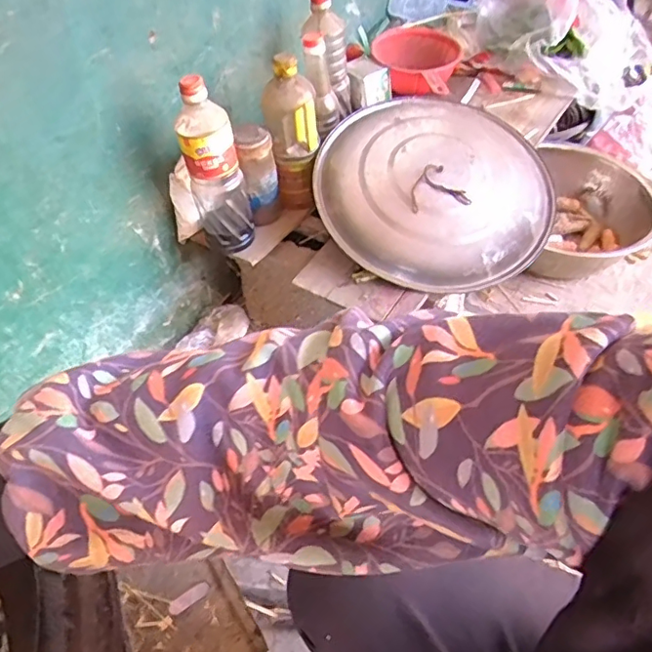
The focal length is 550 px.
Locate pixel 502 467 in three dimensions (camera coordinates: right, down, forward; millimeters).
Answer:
(62, 50, 193)

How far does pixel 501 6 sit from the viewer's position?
1.101 m

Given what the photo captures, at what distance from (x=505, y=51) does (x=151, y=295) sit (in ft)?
2.727

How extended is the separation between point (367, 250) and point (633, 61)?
0.666m

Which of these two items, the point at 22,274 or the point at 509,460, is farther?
the point at 22,274

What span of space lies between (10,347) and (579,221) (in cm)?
107.9

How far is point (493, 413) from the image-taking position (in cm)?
19.9

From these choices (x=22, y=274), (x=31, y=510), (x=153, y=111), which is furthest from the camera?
(x=153, y=111)

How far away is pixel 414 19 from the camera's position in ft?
3.985

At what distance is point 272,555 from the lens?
25.9 cm

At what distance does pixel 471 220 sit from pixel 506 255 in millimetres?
72

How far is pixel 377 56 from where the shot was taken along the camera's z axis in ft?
3.878

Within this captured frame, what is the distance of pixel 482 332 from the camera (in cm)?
22.6

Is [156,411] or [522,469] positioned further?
[156,411]

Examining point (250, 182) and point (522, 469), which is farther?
point (250, 182)

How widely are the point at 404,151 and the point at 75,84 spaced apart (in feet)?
1.513

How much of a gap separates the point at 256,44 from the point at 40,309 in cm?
55.4

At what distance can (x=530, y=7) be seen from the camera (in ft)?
3.503

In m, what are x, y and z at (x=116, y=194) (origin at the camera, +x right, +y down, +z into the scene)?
(-0.302, -0.190, 0.794)

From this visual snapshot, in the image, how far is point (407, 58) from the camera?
1161mm

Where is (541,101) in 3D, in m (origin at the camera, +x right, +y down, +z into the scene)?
(0.413, -0.431, 1.054)

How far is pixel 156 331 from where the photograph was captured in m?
0.985

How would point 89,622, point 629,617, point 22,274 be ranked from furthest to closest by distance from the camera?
point 22,274, point 89,622, point 629,617
